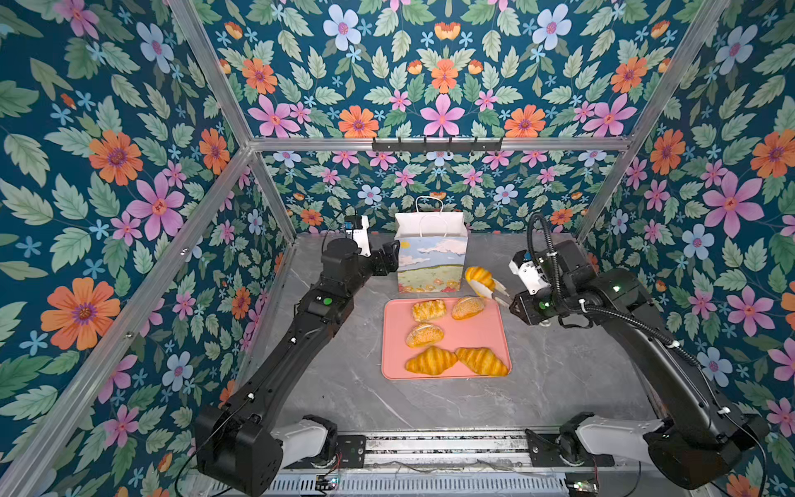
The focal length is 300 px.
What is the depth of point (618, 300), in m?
0.436
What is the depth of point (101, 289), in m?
0.541
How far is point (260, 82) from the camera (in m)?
0.826
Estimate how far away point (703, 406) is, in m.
0.387
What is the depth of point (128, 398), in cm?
59.8
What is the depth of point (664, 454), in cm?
43.6
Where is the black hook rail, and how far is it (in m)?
(425, 145), 0.923 m
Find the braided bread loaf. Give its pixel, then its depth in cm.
(423, 311), 96.3 cm
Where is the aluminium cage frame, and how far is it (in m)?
(87, 383), 0.485 m
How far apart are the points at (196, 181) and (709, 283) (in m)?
1.284
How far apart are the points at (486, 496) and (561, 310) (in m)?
0.494
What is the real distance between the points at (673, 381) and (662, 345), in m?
0.047
